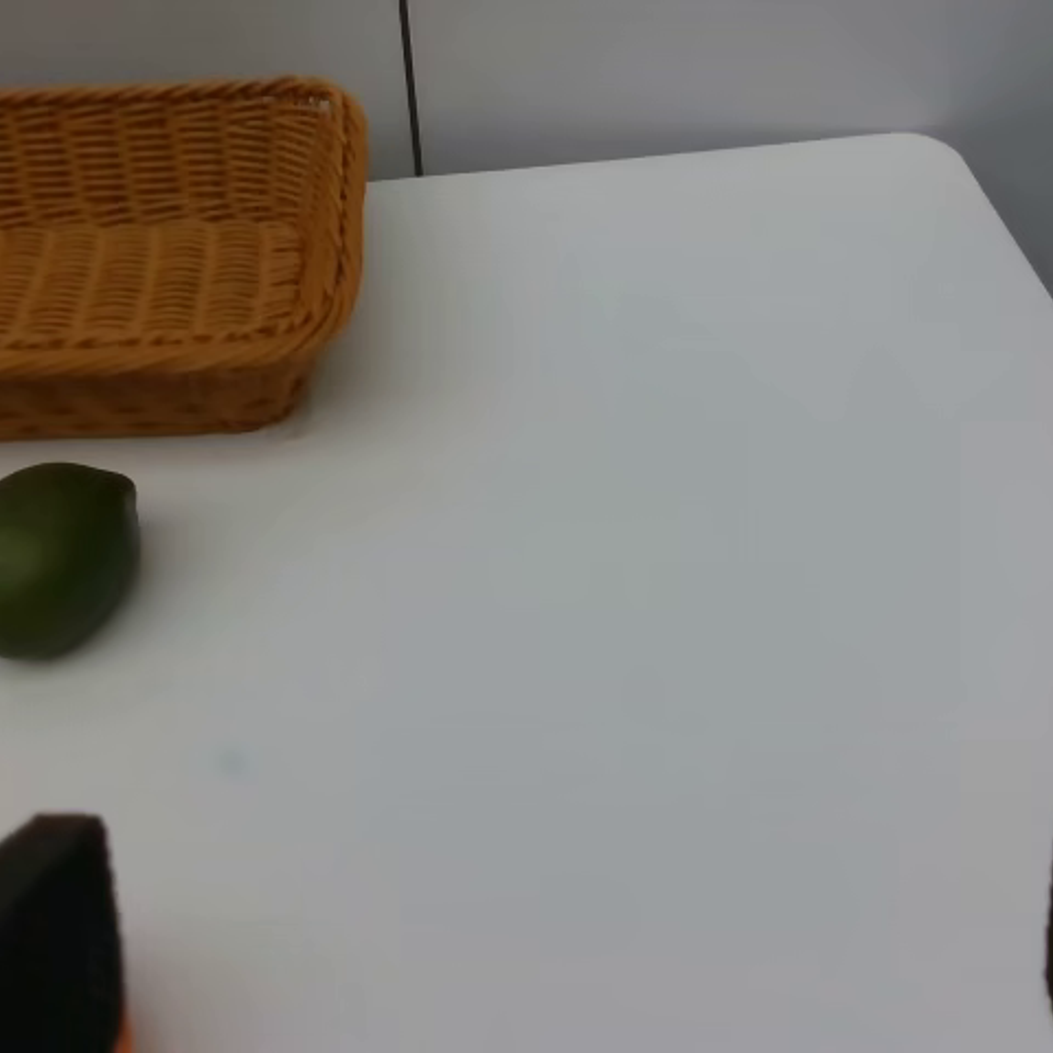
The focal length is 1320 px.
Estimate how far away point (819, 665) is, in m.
0.46
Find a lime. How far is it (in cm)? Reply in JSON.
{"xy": [40, 560], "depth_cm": 44.4}
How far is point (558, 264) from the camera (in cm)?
62.7
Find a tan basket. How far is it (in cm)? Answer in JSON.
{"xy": [80, 251], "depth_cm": 63.6}
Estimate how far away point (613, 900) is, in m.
0.40
